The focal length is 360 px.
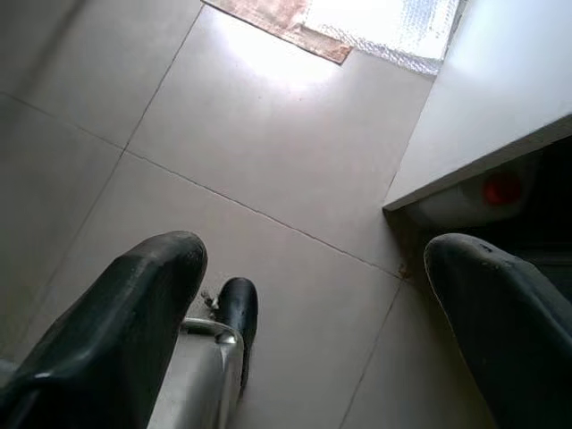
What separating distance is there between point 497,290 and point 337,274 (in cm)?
61.0

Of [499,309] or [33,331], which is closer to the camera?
[499,309]

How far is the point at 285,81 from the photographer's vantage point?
2.374 ft

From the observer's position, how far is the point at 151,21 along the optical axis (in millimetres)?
738

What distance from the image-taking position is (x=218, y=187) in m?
0.694

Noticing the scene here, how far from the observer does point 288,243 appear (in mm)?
679

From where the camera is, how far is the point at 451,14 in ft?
2.416

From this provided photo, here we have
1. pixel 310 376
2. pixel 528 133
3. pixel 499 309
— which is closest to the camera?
pixel 499 309

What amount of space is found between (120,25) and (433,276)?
2.744 ft

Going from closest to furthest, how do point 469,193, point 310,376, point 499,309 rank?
point 499,309 → point 469,193 → point 310,376

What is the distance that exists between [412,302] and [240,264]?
323mm

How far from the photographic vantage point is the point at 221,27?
738 millimetres

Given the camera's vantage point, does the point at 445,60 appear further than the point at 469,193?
Yes

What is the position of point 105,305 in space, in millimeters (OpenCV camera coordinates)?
(-30, 16, 61)

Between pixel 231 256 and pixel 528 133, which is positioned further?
pixel 231 256

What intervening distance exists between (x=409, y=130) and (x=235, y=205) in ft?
1.211

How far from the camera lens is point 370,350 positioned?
0.651m

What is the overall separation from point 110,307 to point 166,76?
74.9cm

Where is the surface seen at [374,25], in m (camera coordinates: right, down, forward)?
(0.183, -0.375, 0.737)

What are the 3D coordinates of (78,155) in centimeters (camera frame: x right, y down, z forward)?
(-40.2, -10.6, 70.4)

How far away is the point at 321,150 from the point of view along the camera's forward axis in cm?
70.5

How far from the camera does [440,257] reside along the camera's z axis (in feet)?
0.317

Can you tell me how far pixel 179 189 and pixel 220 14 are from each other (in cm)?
37.1
